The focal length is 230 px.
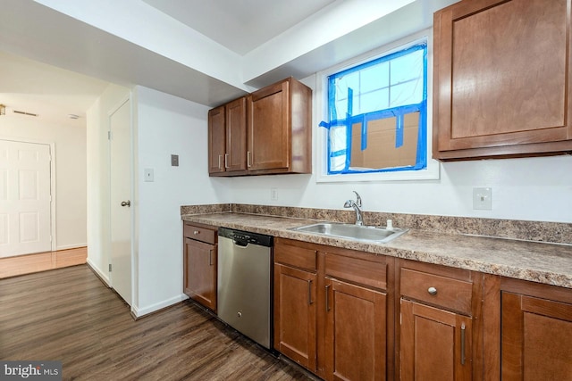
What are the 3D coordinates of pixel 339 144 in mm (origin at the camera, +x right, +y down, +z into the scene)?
(481, -412, 2109)

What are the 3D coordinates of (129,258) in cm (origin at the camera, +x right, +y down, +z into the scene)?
(-159, 69, 236)

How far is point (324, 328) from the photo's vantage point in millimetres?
1406

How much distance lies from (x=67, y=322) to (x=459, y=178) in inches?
135

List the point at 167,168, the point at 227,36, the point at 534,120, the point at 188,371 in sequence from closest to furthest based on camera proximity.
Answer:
the point at 534,120 → the point at 188,371 → the point at 227,36 → the point at 167,168

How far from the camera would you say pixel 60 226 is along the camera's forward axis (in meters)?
4.66

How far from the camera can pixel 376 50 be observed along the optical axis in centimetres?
183

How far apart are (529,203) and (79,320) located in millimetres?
3559

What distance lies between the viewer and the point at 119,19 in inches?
59.9

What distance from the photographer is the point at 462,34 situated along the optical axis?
3.94 feet

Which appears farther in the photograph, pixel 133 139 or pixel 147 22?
pixel 133 139

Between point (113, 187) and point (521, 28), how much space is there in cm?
363

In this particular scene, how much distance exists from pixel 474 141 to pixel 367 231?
2.84 ft

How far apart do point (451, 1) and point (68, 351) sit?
3.49 m

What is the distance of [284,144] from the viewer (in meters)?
2.00

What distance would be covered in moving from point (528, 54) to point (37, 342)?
12.0 ft

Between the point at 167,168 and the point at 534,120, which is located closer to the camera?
the point at 534,120

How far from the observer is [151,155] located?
7.61ft

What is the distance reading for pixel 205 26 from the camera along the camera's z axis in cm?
191

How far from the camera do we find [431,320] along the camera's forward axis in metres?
1.05

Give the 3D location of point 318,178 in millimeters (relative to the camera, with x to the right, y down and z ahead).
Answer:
(303, -108, 2168)

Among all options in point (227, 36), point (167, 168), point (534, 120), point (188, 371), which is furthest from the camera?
point (167, 168)

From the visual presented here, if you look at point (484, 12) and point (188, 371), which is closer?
point (484, 12)
